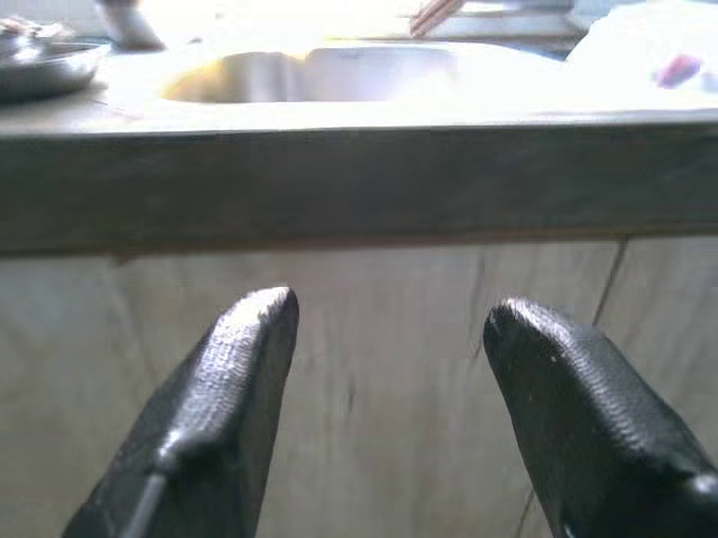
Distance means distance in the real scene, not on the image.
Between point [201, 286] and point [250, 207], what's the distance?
8.7 cm
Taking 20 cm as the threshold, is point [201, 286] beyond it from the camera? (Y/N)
Y
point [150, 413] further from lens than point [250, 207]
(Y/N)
N
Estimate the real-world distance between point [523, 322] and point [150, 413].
6.6 cm
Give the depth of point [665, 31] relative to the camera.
46.0 cm
